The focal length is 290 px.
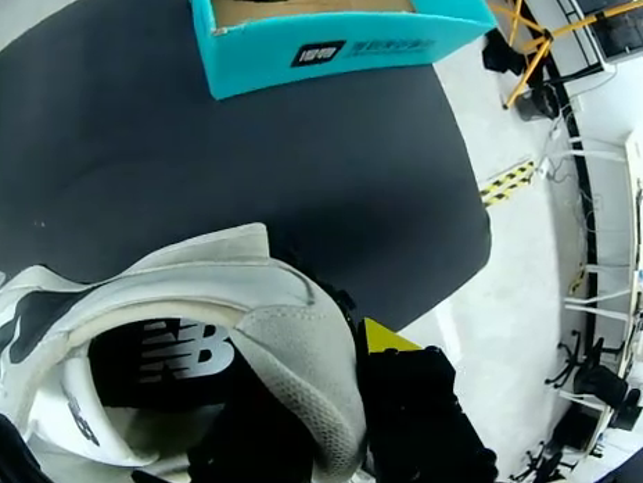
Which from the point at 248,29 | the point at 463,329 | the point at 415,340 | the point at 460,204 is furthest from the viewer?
the point at 463,329

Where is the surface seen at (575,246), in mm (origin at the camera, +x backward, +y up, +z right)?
(-2022, -111, 2408)

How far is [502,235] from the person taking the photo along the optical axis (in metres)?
1.595

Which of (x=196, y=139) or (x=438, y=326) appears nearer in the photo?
(x=196, y=139)

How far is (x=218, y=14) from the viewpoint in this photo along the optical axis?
30.6cm

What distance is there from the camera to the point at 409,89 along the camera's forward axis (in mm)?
423

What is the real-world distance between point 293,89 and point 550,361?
3090 millimetres

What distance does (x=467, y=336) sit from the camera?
5.053 feet

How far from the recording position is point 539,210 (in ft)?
5.727

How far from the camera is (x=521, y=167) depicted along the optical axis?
1.652m

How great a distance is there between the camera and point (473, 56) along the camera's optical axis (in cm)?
146.0

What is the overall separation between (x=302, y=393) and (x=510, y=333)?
86.98 inches

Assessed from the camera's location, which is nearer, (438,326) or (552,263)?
(438,326)

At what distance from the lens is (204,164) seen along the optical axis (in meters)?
0.335

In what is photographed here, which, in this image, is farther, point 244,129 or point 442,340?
point 442,340

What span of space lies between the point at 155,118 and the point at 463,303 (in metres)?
1.653

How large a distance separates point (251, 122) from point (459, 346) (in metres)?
1.671

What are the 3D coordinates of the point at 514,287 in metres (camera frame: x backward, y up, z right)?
(-1.678, -0.348, 1.309)

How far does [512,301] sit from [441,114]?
1.767m

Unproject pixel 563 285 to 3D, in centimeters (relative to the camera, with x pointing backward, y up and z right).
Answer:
(-196.1, -45.5, 215.4)

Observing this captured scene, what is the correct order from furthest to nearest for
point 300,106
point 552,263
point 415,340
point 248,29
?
point 552,263
point 415,340
point 300,106
point 248,29

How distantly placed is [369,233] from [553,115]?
1.985 metres

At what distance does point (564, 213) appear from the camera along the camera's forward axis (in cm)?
190.8
